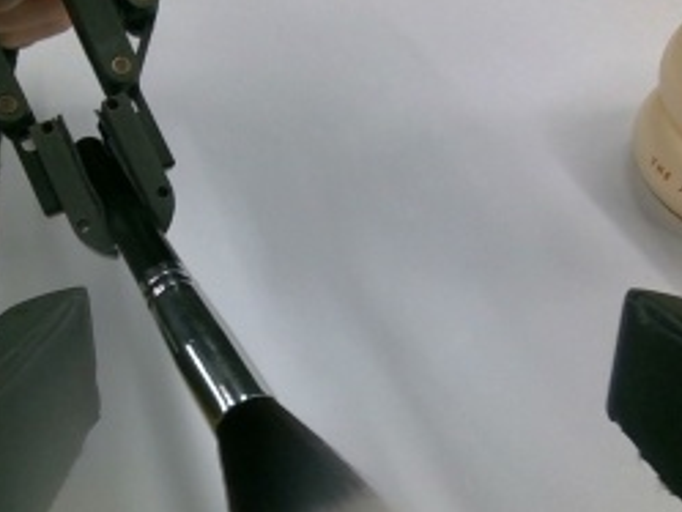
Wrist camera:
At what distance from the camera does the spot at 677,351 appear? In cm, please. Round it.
8
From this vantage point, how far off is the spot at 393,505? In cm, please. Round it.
20
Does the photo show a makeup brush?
Yes.
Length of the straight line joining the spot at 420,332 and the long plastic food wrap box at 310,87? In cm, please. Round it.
Not in the image.
